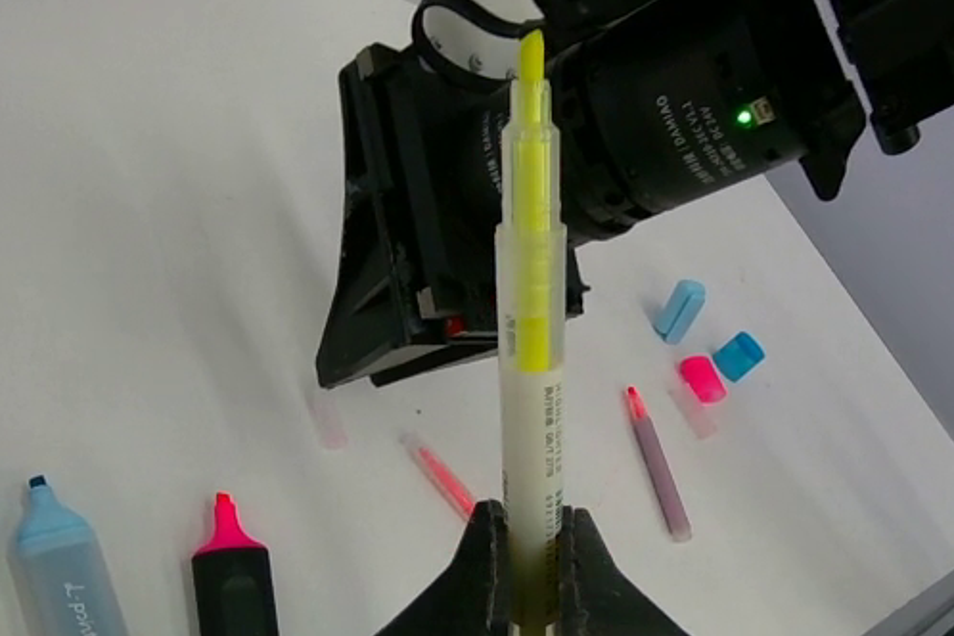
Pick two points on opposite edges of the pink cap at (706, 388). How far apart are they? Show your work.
True span ≈ 3.5 cm
Opposite edges: (692, 359), (714, 404)
Apparent span = √((714 - 692)² + (404 - 359)²) = 50 px
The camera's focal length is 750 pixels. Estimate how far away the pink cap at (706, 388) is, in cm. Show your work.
Depth = focal length × true span / apparent span = 750 × 3.5 / 50 = 52.5 cm
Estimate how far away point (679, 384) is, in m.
0.517
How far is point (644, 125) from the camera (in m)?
0.200
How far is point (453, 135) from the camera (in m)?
0.241
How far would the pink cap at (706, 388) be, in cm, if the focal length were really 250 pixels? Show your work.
Depth = focal length × true span / apparent span = 250 × 3.5 / 50 = 17.5 cm
